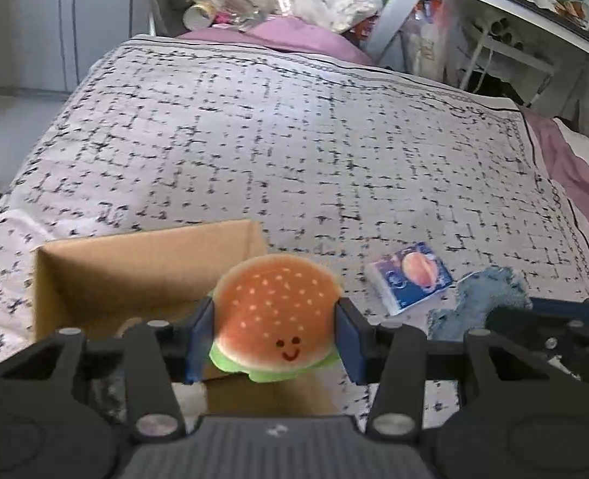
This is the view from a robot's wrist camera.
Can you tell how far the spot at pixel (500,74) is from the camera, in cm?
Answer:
~115.3 centimeters.
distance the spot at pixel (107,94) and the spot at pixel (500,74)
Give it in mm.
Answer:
~1219 millimeters.
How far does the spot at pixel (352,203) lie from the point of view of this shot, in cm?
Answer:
~43.7 centimeters.
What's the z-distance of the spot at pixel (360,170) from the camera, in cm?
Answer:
~48.9 centimeters.
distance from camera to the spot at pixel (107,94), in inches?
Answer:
~19.1 inches.
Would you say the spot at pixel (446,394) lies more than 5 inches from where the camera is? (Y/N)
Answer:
Y.
